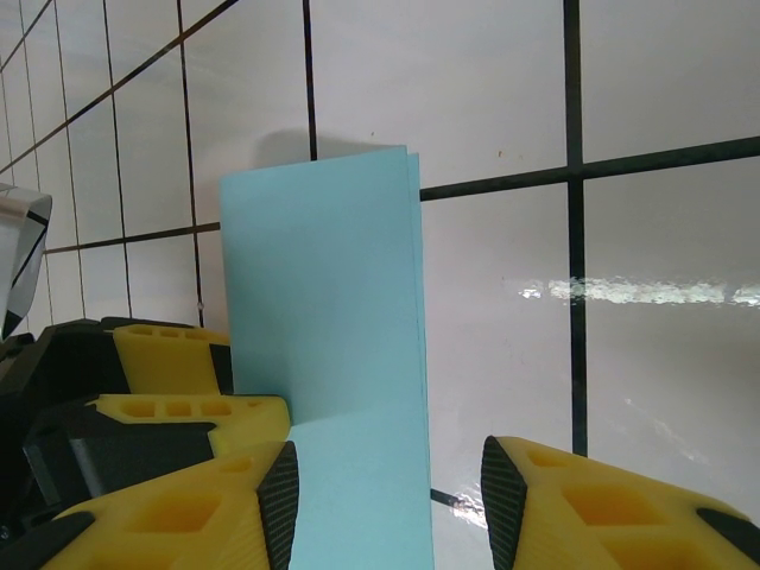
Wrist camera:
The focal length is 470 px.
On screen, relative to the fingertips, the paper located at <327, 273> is higher.
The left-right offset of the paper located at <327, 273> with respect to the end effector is 0.02 metres to the left.
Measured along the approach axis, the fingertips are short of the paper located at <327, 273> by 0.09 metres.
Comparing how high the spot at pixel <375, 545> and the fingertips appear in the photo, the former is lower.
